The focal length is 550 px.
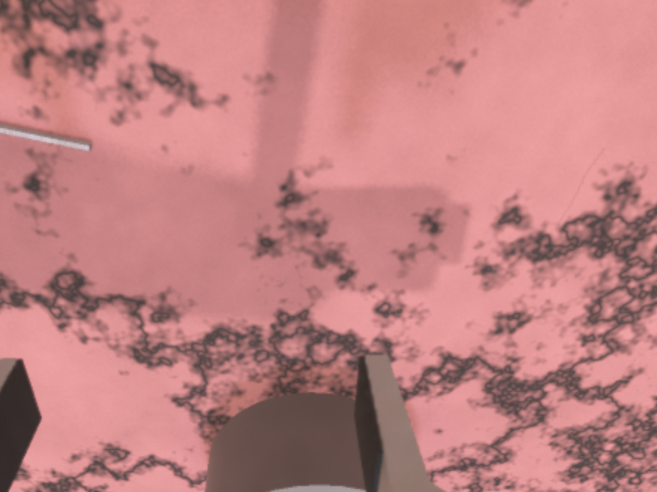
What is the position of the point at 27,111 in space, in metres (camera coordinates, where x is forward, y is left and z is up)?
(0.178, 0.103, 0.046)

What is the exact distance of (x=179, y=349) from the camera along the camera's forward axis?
239 millimetres

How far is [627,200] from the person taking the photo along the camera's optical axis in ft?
0.716

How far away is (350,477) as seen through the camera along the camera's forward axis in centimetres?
22.4

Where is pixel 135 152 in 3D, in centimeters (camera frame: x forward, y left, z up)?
(18.9, 6.9, 3.3)

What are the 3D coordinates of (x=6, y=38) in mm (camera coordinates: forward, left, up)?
(165, 103, 67)

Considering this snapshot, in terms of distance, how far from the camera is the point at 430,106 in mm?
191

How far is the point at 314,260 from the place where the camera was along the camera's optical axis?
8.66 inches

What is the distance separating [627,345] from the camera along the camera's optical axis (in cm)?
25.9

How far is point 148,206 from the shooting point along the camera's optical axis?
0.659ft

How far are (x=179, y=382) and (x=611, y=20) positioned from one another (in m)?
0.219

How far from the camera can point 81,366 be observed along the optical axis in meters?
0.239

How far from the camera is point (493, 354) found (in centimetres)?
25.5
